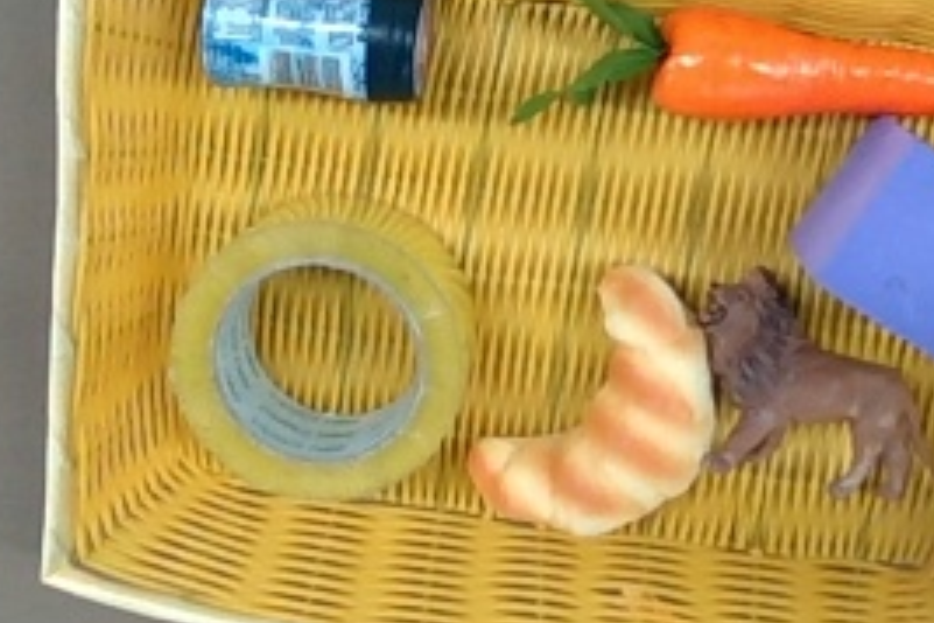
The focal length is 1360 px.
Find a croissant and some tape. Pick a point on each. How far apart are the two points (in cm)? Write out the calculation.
Croissant: pixel (589, 477), depth ~ 53.2 cm
Tape: pixel (288, 446), depth ~ 52.4 cm
Offset across the image ~ 11.7 cm
Depth offset = 53.2 - 52.4 = 0.8 cm
Straight-line distance = sqrt(offset across the image**2 + depth offset**2) = sqrt(11.7**2 + 0.8**2) = 11.7 cm
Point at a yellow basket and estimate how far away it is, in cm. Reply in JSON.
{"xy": [753, 600], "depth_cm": 54.8}
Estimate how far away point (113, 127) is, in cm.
50.8
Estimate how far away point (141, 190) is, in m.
0.530
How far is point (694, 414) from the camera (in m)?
0.526
